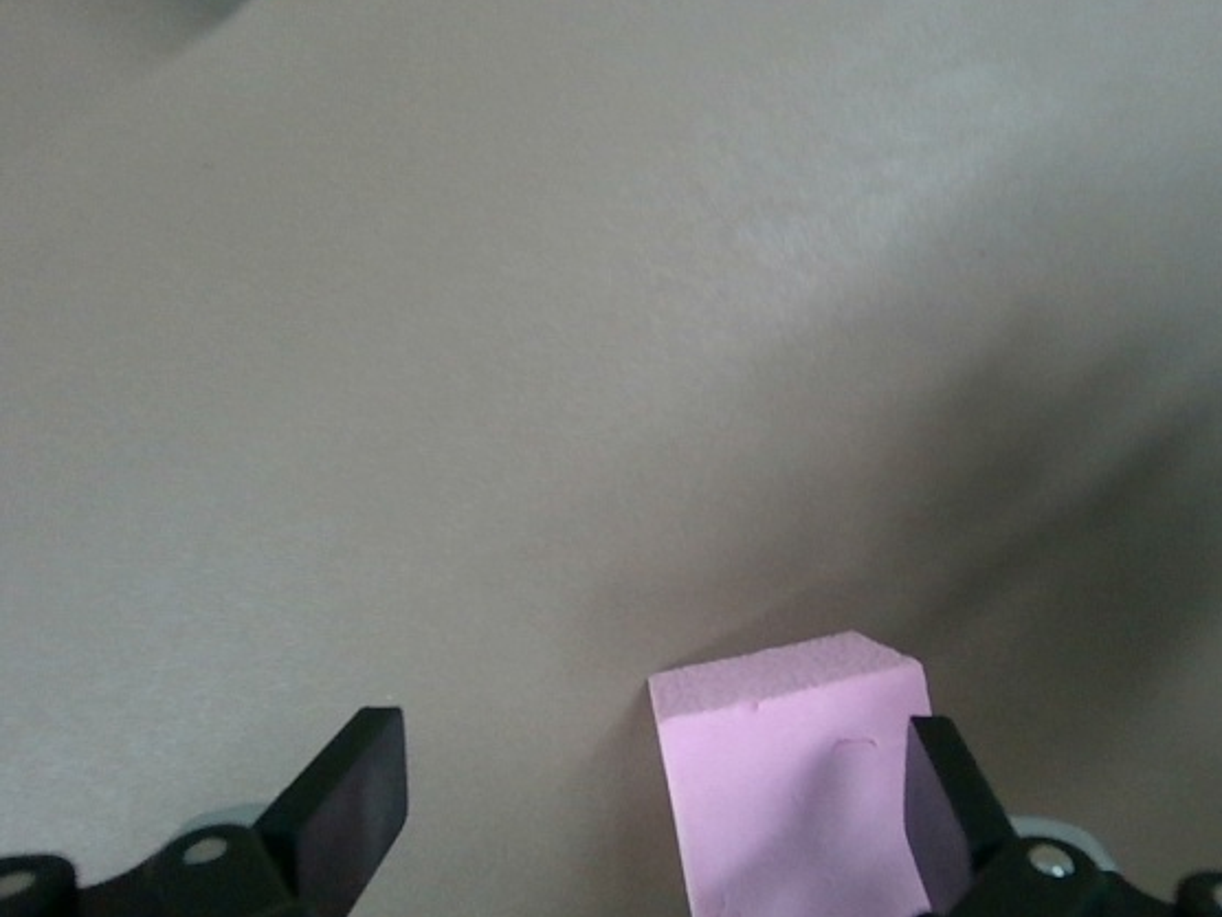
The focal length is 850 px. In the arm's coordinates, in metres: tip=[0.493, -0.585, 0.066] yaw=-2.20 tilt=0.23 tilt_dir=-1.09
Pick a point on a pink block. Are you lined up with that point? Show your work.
Pink block: pixel (779, 739)
Going straight down, the gripper lands at: (654, 739)
Error right in the image: about 0.026 m
Error up in the image: about -0.001 m
Image right, in the arm's axes = (cos(yaw), sin(yaw)) = (cos(-2.20), sin(-2.20)) = (-0.589, -0.808)
Image up, in the arm's axes = (-sin(yaw), cos(yaw)) = (0.808, -0.589)
Move = error right * image right + error up * image up = 0.026 * (-0.589, -0.808) + (-0.001) * (0.808, -0.589) = (-0.016, -0.020) m
Goal = tip + move = (0.493, -0.585) + (-0.016, -0.020) = (0.477, -0.605) m
Length of the move = sqrt((-0.016)^2 + (-0.020)^2) = 0.026 m
Lined up (within 0.02 m)? 0.026 >= 0.02, so no
